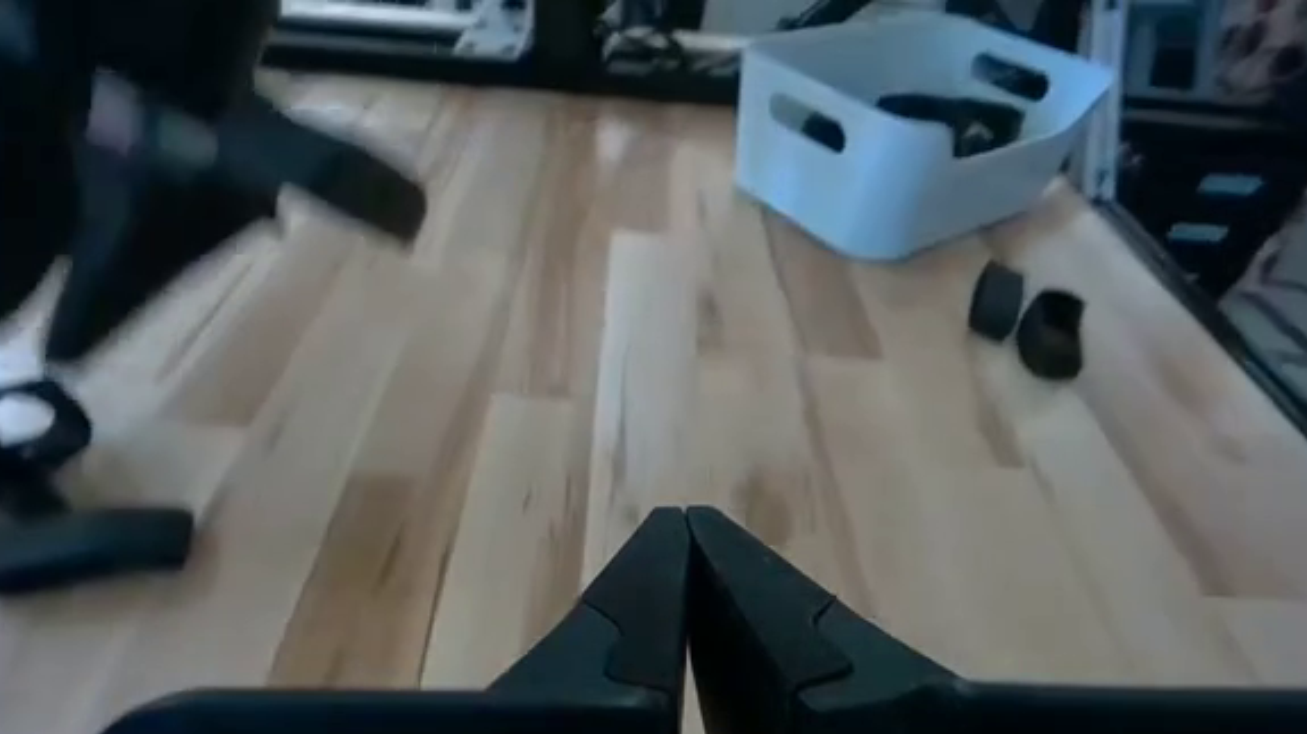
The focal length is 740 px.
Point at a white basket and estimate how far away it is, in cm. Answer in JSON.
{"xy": [883, 194], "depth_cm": 37.7}
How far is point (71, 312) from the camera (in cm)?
20.9
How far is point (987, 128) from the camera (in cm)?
44.9
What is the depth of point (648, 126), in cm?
52.6
